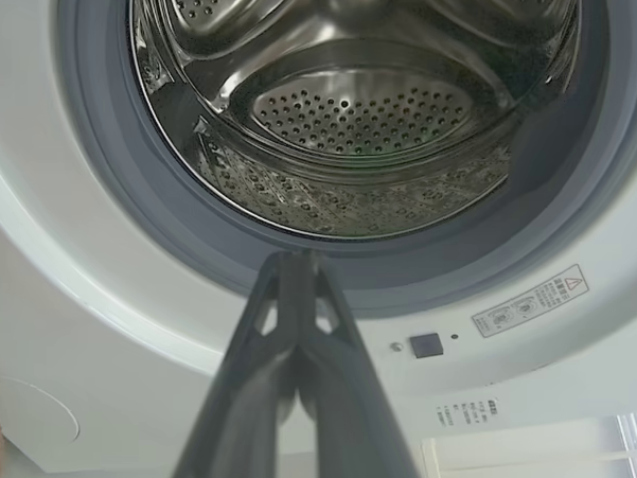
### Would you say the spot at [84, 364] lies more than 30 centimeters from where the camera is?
yes

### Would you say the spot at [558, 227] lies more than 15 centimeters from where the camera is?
yes

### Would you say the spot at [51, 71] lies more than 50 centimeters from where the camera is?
no

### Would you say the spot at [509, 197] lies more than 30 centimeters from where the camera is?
yes

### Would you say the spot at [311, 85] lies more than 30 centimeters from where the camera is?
yes

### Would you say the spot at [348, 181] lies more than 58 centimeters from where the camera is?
yes

